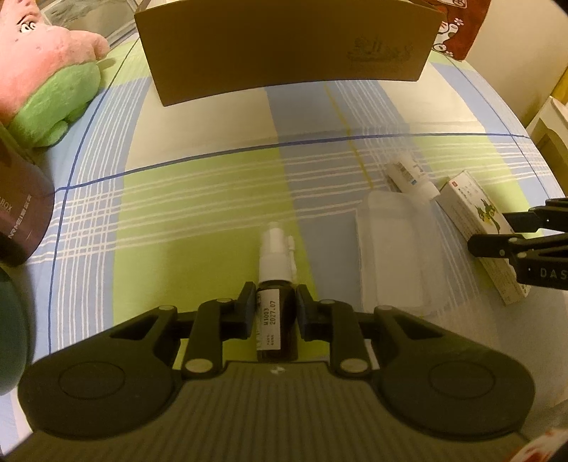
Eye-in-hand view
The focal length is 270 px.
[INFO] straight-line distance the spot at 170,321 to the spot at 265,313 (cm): 5
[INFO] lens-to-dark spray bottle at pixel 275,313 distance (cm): 13
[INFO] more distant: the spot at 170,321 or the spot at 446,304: spot at 446,304
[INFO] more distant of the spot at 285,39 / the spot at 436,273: spot at 285,39
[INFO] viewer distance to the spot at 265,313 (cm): 13
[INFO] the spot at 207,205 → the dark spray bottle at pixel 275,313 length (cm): 11
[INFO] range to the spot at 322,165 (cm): 23
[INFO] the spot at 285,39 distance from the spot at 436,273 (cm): 26
